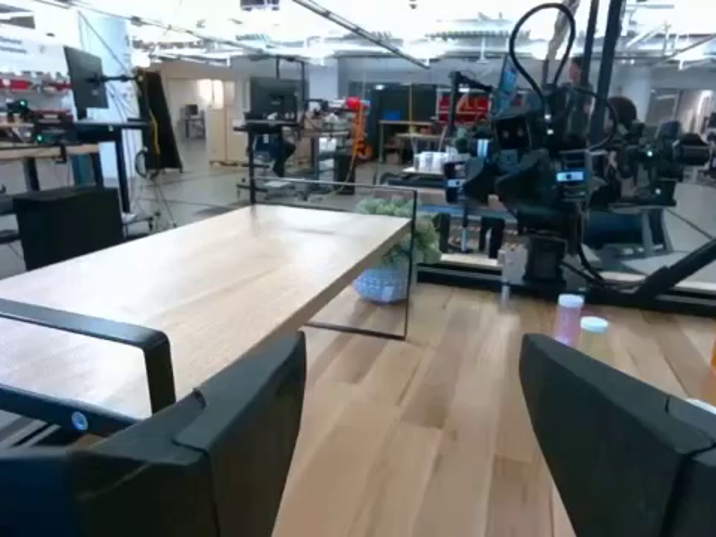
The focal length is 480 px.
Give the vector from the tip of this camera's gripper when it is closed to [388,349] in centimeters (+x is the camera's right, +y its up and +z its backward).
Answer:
(2.0, -7.2, -43.7)

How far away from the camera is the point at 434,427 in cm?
40.7

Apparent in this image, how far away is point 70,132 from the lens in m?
3.611

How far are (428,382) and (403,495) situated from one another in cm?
15.8

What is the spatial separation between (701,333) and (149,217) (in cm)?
409.5

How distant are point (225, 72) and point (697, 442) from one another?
5064 millimetres

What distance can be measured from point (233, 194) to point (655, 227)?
4.426 meters

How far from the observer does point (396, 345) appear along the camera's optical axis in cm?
55.9

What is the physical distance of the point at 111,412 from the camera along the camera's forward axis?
17.8 cm

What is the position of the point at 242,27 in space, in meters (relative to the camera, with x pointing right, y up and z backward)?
(-1.029, 2.155, -4.366)

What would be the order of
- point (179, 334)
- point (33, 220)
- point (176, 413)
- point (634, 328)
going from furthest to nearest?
point (33, 220), point (634, 328), point (179, 334), point (176, 413)

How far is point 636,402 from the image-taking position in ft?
0.231

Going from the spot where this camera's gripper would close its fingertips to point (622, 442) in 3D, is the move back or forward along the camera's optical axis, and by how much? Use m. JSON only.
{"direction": "back", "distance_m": 0.039}

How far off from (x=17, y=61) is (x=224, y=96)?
160.6 cm

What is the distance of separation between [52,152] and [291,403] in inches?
155.94

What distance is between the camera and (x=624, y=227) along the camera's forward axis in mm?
668

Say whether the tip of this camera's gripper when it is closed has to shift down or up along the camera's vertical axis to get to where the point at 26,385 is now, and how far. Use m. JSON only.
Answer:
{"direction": "down", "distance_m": 0.026}

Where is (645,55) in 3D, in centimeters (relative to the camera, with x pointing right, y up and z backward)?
(234.5, 173.4, -381.7)

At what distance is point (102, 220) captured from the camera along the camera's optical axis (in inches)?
129.77

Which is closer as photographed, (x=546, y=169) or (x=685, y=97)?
(x=546, y=169)

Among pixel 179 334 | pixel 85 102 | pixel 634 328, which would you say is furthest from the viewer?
pixel 85 102

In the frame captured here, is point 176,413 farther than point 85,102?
No

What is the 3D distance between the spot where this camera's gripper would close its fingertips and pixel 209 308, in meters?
0.188

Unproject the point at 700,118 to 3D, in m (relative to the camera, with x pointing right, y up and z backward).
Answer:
(2.822, 1.236, -3.828)

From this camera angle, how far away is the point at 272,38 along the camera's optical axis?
4.354 m

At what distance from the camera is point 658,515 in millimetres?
63
